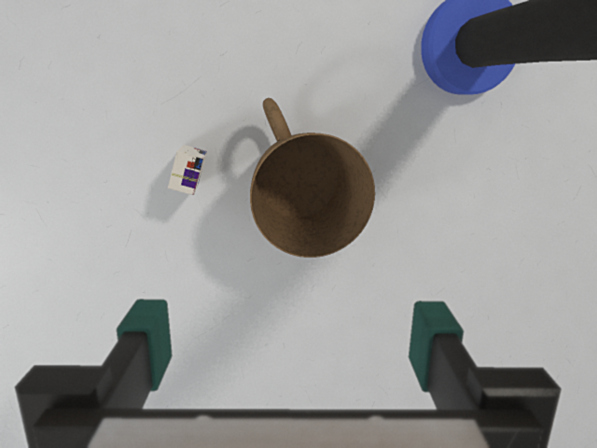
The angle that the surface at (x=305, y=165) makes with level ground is 0 degrees.
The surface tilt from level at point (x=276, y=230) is 84 degrees.
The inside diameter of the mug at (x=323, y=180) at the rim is 9.5 centimetres.
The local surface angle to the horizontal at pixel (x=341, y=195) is 82 degrees.
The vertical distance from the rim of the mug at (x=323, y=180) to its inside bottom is 8.7 centimetres.
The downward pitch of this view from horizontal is 72 degrees.
